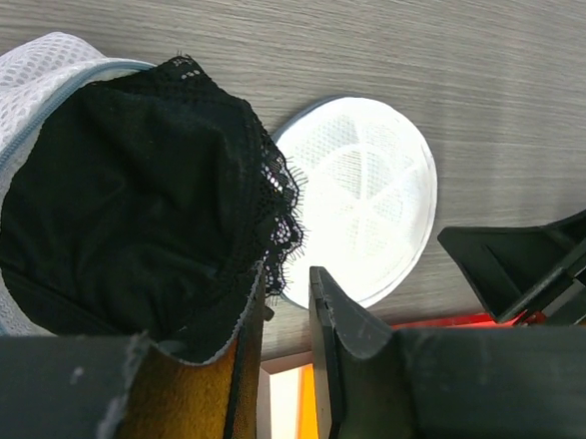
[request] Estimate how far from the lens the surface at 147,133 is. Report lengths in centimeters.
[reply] Around 17.3cm
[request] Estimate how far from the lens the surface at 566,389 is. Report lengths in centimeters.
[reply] Around 3.1cm
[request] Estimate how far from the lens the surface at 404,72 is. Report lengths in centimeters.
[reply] Around 30.4cm
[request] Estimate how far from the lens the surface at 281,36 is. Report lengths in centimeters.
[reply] Around 26.1cm
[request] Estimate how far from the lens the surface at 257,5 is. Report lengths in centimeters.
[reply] Around 25.2cm
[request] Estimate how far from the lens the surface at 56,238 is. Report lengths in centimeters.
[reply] Around 18.8cm
